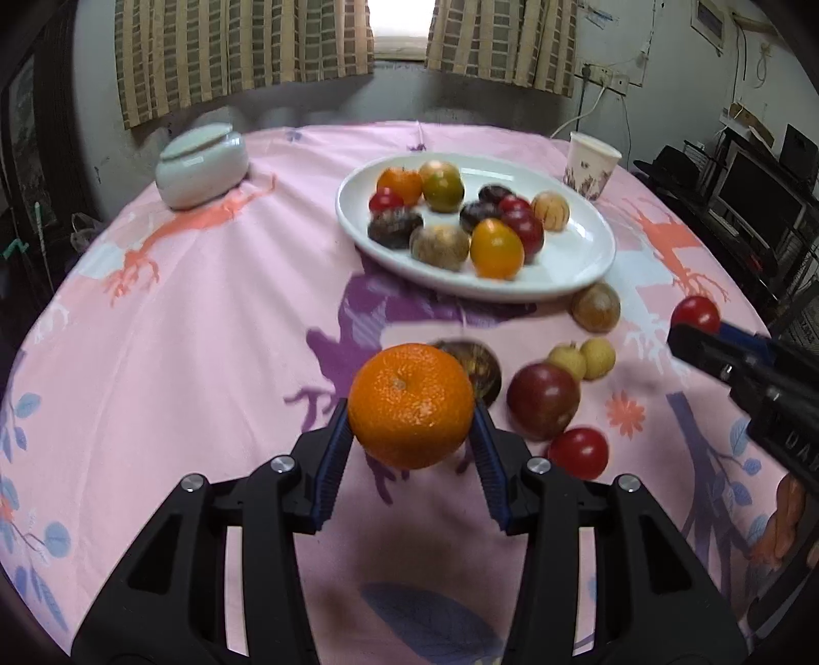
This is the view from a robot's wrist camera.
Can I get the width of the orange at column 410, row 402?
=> roughly 0.042 m
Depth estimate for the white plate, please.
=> roughly 0.251 m
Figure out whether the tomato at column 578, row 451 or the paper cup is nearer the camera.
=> the tomato
